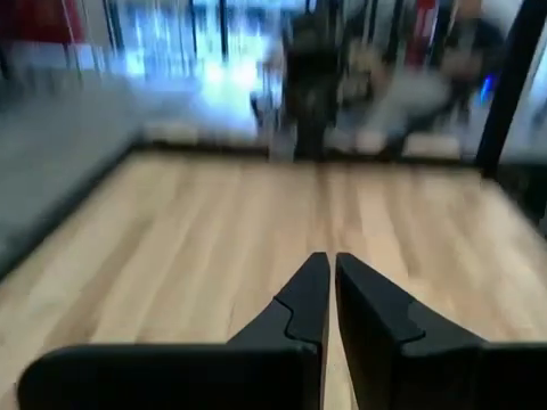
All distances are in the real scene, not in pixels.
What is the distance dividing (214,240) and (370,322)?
50.0cm

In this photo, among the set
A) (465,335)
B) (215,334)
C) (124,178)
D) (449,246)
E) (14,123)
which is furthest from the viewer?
(14,123)

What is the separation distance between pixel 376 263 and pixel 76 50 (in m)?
4.539

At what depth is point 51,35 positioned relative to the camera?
3919mm

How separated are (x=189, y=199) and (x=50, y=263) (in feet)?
0.755

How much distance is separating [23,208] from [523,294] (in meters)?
2.466

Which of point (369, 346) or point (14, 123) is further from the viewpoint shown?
point (14, 123)

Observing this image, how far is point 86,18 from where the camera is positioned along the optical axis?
12.976 feet

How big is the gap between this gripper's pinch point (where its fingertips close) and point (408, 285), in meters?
0.406

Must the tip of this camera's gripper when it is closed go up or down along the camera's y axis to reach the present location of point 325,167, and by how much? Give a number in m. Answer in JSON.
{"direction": "up", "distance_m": 0.099}

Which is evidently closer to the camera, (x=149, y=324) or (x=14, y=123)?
(x=149, y=324)

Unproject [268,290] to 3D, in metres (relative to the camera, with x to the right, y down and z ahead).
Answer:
(-0.006, 0.109, 0.467)

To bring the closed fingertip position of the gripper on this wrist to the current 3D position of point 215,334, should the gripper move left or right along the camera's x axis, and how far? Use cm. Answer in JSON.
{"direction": "left", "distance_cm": 8.1}

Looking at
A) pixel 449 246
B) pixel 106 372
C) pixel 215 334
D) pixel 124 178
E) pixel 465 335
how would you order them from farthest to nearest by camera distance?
pixel 124 178, pixel 449 246, pixel 215 334, pixel 465 335, pixel 106 372

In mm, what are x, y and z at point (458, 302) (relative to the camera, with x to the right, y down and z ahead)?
(233, 123, 444)

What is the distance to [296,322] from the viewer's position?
2.50 inches

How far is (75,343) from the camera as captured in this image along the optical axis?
400mm

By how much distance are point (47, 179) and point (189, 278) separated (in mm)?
2438

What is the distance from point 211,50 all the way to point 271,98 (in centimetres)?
378.5

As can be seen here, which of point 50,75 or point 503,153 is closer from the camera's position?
point 503,153

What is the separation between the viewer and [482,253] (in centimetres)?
52.9

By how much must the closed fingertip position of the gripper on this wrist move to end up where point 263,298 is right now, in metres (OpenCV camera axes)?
(-0.030, 0.095, 0.347)

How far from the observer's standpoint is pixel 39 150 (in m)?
2.896

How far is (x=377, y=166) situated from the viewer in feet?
2.607

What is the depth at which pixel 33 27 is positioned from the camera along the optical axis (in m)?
3.825

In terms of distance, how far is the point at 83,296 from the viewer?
0.462 meters

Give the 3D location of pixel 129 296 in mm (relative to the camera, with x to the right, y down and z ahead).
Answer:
(-174, 112, 460)
